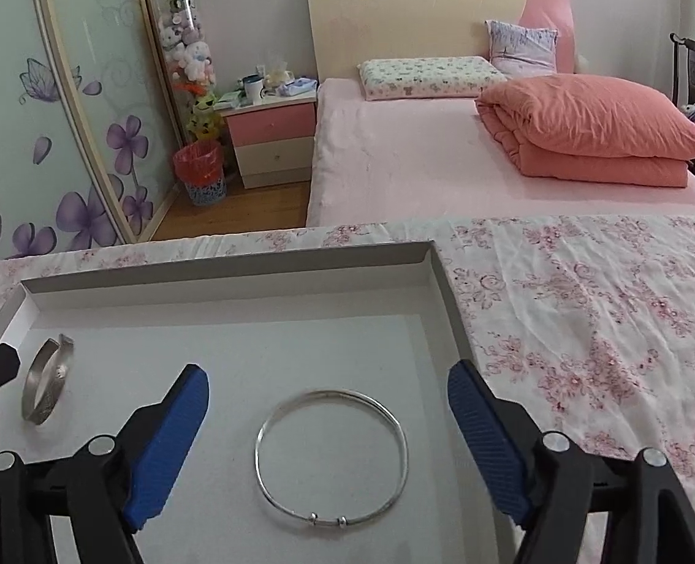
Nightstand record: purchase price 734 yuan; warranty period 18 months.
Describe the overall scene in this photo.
A gripper with blue pads is positioned over a shallow white box with gray edges that holds two silver-colored bangles, set on a floral cloth. Behind it is a bedroom with a pink bed, a folded coral quilt, pillows and a small nightstand. Glass panels decorated with purple flowers stand on the left.

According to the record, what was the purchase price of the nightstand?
The nightstand's purchase price was 734 yuan.

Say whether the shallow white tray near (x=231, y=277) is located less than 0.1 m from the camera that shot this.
no

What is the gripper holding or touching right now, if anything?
Nothing; its jaws are open

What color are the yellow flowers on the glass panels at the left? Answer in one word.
Purple

